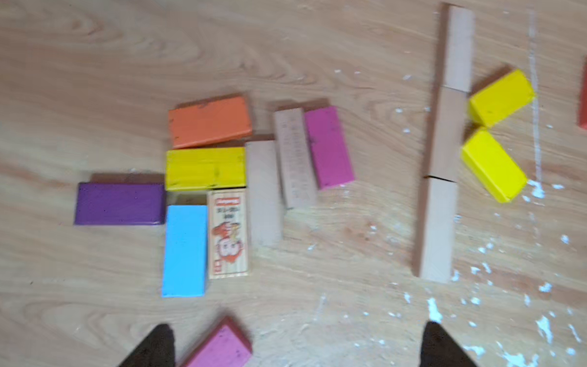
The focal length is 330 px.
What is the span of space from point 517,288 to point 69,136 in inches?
15.06

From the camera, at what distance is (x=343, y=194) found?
27.5 cm

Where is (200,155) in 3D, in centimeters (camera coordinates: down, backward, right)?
(-2.1, -25.3, -7.2)

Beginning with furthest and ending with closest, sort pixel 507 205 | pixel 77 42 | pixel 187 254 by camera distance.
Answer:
pixel 507 205 → pixel 77 42 → pixel 187 254

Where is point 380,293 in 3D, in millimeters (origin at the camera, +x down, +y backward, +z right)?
(81, -269, 69)

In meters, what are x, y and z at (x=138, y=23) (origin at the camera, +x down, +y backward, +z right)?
(-0.129, -0.271, -0.132)

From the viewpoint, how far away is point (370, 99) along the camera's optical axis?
0.939 ft

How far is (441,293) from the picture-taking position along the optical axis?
274 mm

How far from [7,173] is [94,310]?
4.63 inches

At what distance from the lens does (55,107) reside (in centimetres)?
25.9

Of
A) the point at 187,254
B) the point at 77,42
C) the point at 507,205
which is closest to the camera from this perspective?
the point at 187,254

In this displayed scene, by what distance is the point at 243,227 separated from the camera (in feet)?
0.818

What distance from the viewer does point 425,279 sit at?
27.4cm

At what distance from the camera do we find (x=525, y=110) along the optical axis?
0.300 meters

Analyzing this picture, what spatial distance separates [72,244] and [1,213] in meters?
0.056

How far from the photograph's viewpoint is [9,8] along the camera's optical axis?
0.859 feet

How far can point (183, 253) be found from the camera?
244 mm

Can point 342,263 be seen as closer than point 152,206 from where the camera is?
No

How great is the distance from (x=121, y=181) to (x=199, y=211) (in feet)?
0.224

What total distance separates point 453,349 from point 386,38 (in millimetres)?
270

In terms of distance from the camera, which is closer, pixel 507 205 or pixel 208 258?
pixel 208 258

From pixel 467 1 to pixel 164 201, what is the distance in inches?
12.89
